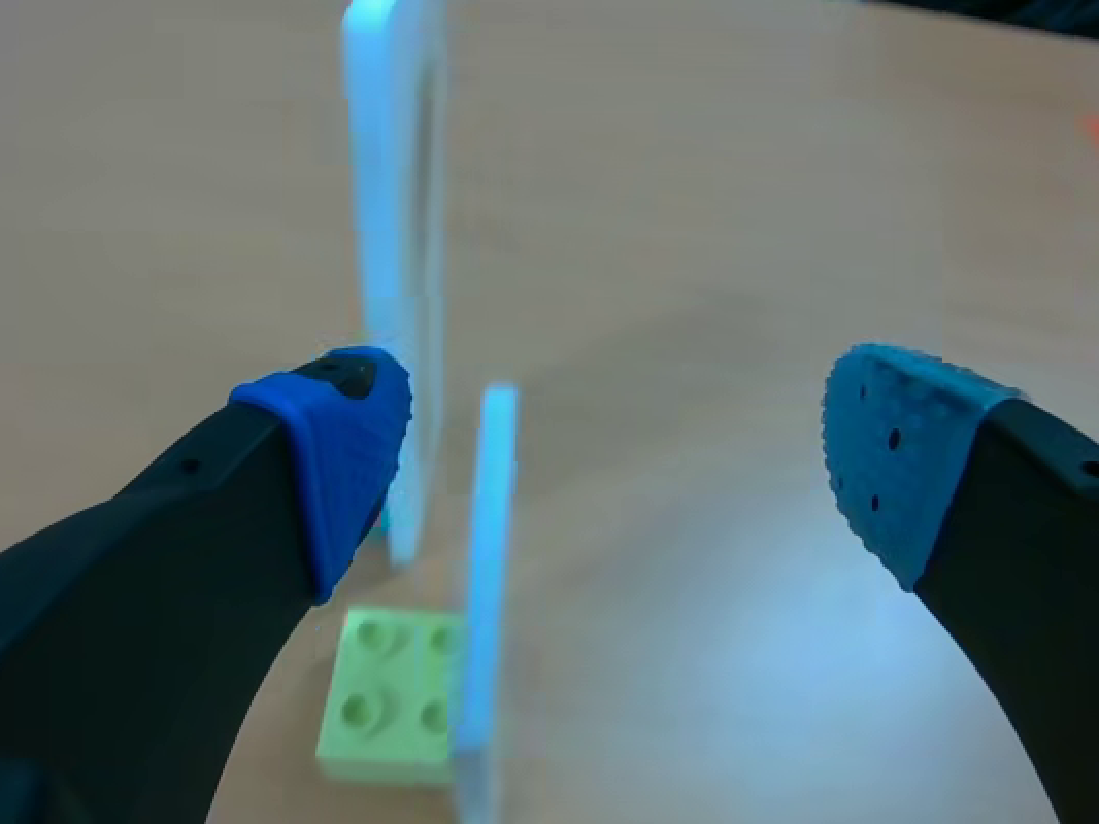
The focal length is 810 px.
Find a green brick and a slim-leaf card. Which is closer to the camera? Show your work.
Green brick: pixel (386, 724), depth ≈ 16.3 cm
Slim-leaf card: pixel (405, 186), depth ≈ 12.8 cm
Comparison: 12.8 < 16.3
Answer: slim-leaf card
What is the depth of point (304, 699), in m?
0.185
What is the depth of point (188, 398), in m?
0.234
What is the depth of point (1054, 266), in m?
0.319
